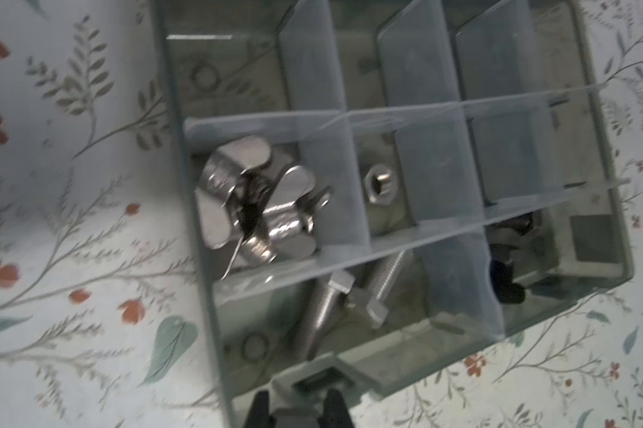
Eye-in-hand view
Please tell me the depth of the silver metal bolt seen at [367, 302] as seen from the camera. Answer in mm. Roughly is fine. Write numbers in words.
two hundred seven millimetres
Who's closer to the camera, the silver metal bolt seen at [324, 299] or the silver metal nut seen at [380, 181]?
the silver metal bolt
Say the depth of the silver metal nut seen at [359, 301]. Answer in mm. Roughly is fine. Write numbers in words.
two hundred nine millimetres
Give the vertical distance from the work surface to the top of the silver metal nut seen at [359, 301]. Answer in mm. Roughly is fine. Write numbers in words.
twenty-seven millimetres
